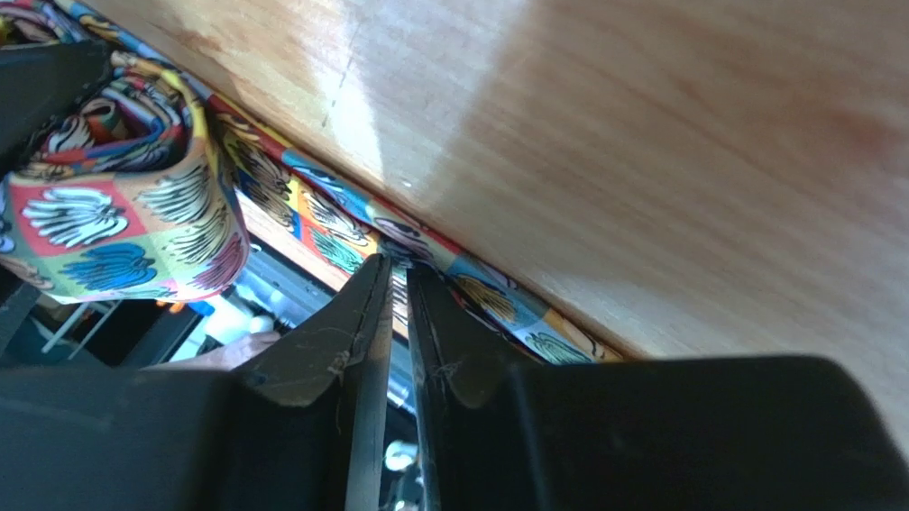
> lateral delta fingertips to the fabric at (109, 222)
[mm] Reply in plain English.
Measured sideways from the fingers, the position of the fabric at (109, 222) is 63 mm left.
